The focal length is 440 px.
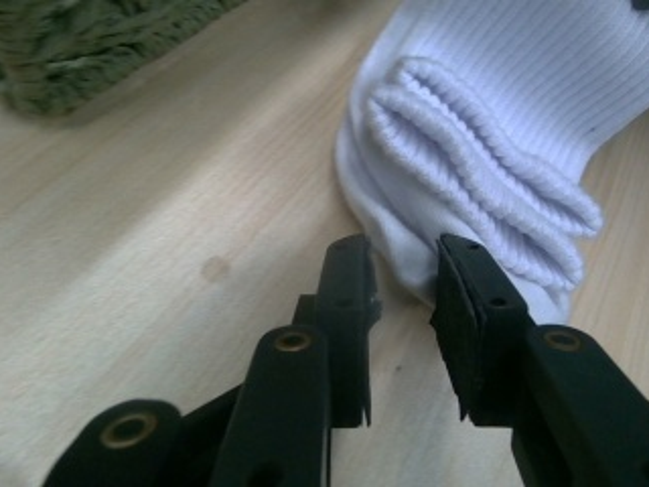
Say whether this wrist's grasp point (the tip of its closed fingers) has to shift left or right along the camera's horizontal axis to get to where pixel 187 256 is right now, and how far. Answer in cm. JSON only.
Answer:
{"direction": "left", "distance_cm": 5.0}

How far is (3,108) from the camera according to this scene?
0.102 meters

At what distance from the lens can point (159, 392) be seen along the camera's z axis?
0.091 meters

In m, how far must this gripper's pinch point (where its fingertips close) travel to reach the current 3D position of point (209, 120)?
0.063

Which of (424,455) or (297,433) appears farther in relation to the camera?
(424,455)

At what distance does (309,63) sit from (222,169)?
0.048 meters

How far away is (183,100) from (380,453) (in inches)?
3.94

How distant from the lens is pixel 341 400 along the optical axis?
6.9 centimetres

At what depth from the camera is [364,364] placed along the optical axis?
6.9cm

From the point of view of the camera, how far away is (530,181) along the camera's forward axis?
0.092 meters

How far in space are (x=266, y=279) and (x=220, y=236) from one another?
0.049 feet

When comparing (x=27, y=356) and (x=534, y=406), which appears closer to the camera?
(x=534, y=406)

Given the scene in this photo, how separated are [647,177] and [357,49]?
0.451 ft

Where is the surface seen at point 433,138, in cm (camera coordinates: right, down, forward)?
(2.3, -2.2, 9.0)

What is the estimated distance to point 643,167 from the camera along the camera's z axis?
0.180 meters

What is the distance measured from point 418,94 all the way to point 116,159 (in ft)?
0.231

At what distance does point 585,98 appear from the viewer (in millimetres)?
113

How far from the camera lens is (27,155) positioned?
0.328 ft

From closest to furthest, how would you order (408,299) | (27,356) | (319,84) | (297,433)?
1. (297,433)
2. (27,356)
3. (408,299)
4. (319,84)

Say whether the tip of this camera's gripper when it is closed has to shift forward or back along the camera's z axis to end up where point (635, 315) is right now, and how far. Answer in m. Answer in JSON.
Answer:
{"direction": "forward", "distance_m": 0.032}

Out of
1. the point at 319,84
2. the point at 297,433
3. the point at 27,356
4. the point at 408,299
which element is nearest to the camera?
the point at 297,433

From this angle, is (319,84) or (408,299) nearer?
(408,299)

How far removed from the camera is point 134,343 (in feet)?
0.305

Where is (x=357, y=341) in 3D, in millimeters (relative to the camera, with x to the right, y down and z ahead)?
(5, 15, 69)

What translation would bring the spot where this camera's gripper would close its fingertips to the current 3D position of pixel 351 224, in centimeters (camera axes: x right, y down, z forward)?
(-1.2, -1.3, 0.8)

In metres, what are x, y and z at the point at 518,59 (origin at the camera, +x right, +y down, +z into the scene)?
(0.051, -0.048, 0.111)

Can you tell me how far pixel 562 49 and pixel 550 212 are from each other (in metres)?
0.046
